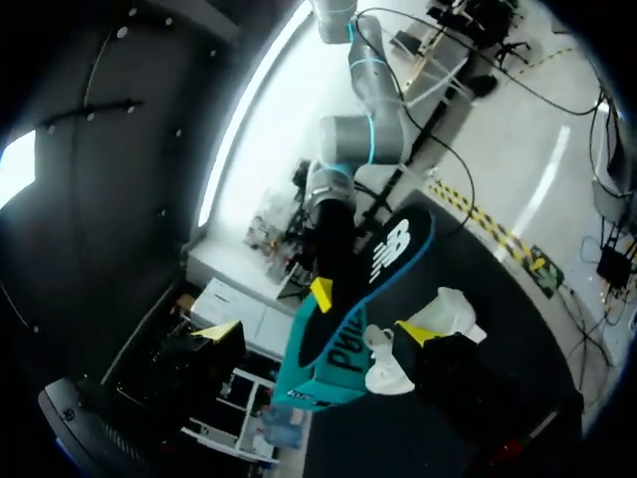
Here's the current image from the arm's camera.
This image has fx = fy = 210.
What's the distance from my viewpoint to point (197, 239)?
~3.59 meters
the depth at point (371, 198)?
~3.10 meters
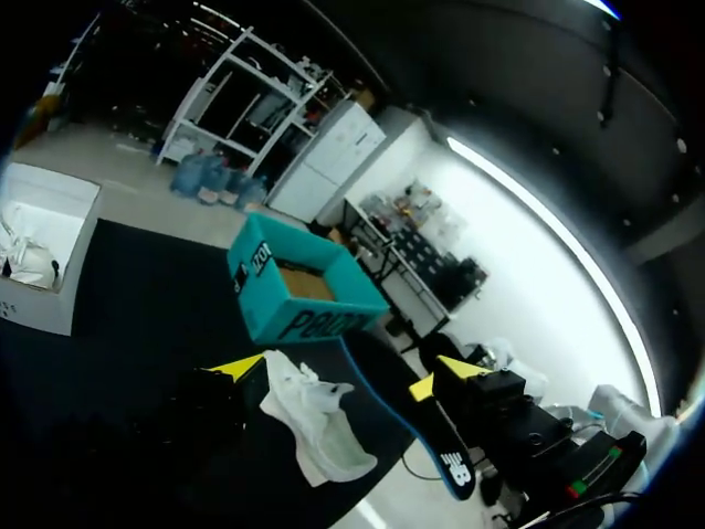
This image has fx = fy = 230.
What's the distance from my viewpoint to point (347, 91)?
~2.60 meters
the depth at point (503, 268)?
~2.56 meters
